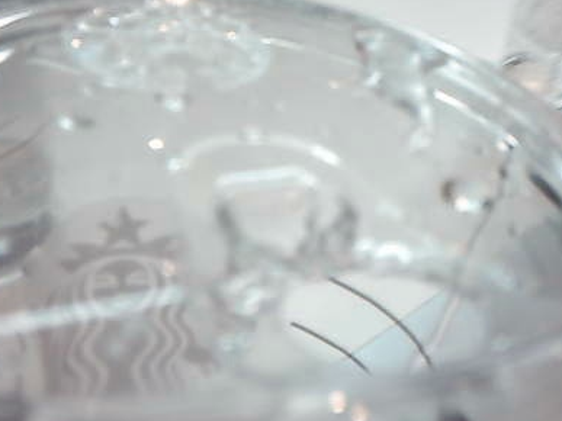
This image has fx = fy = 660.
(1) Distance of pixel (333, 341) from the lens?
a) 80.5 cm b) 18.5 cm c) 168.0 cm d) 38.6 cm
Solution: b)
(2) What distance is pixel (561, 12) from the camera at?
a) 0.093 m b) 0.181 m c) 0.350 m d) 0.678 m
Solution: c)
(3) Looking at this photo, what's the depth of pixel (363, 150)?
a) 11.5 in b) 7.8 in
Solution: b)
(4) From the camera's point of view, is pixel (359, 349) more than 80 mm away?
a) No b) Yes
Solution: b)
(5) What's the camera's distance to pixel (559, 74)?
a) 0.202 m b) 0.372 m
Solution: b)
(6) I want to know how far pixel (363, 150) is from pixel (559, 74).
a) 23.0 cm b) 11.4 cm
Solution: a)
